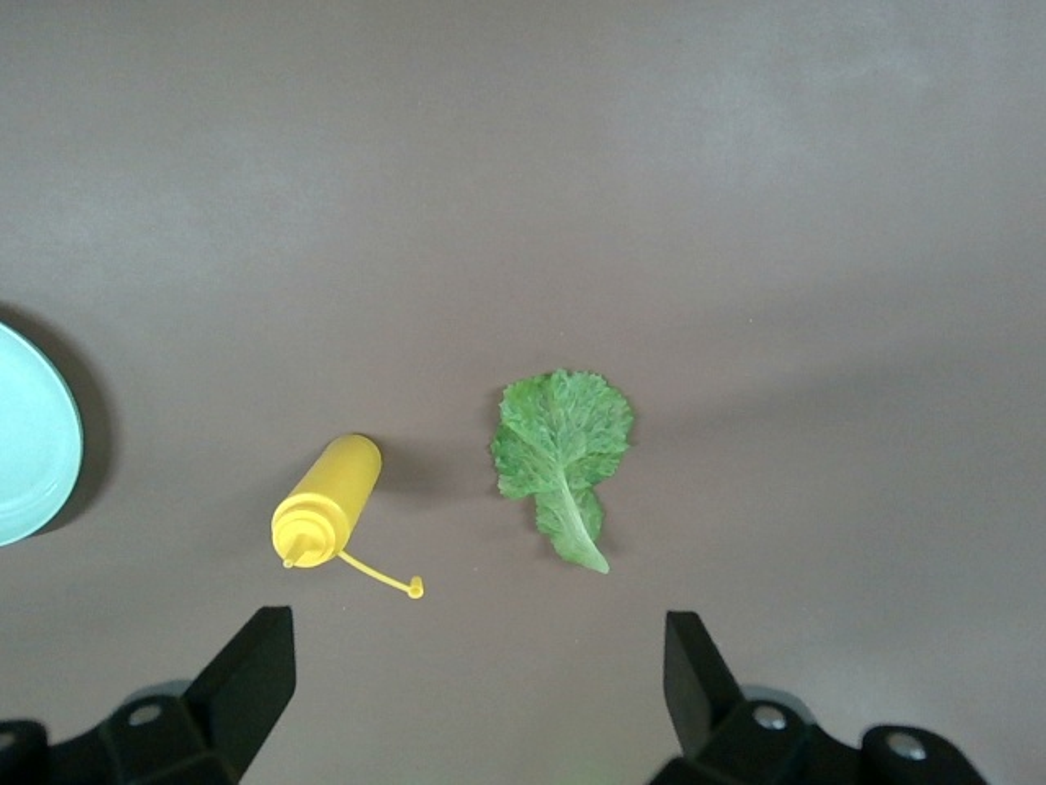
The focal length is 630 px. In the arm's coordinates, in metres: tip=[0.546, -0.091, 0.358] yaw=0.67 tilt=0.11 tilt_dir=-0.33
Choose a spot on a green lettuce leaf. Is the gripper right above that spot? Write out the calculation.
Green lettuce leaf: at (561, 440)
Going straight down, the gripper lands at: (483, 378)
Gap right in the picture ≈ 0.061 m
Gap up in the picture ≈ -0.050 m
Picture right, in the arm's axes = (cos(yaw), sin(yaw)) = (cos(0.67), sin(0.67)) = (0.784, 0.621)
Picture up, in the arm's axes = (-sin(yaw), cos(yaw)) = (-0.621, 0.784)
Move = gap right · picture right + gap up · picture up = 0.061 · (0.784, 0.621) + (-0.050) · (-0.621, 0.784) = (0.079, -0.001) m
New position = tip + move = (0.546, -0.091) + (0.079, -0.001) = (0.625, -0.092) m
Distance to move = √(0.079² + (-0.001)²) = 0.079 m
Lined up (within 0.02 m)? 0.079 ≥ 0.02, so no
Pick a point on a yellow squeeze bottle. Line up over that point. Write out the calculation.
Yellow squeeze bottle: at (314, 522)
Going straight down, the gripper lands at: (483, 378)
Gap right in the picture ≈ -0.103 m
Gap up in the picture ≈ -0.057 m
Picture right, in the arm's axes = (cos(yaw), sin(yaw)) = (cos(0.67), sin(0.67)) = (0.784, 0.621)
Picture up, in the arm's axes = (-sin(yaw), cos(yaw)) = (-0.621, 0.784)
Move = gap right · picture right + gap up · picture up = -0.103 · (0.784, 0.621) + (-0.057) · (-0.621, 0.784) = (-0.045, -0.109) m
New position = tip + move = (0.546, -0.091) + (-0.045, -0.109) = (0.501, -0.200) m
Distance to move = √((-0.045)² + (-0.109)²) = 0.118 m
Lined up to begin with (within 0.02 m)? 0.118 ≥ 0.02, so no
